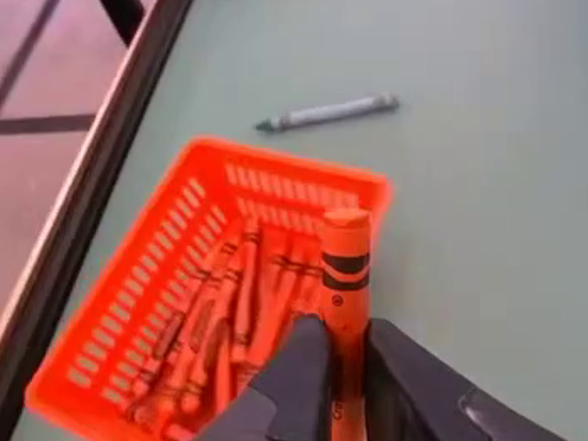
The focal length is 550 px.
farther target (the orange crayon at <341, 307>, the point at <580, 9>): the point at <580, 9>
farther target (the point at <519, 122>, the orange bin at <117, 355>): the point at <519, 122>
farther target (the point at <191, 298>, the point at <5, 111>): the point at <5, 111>
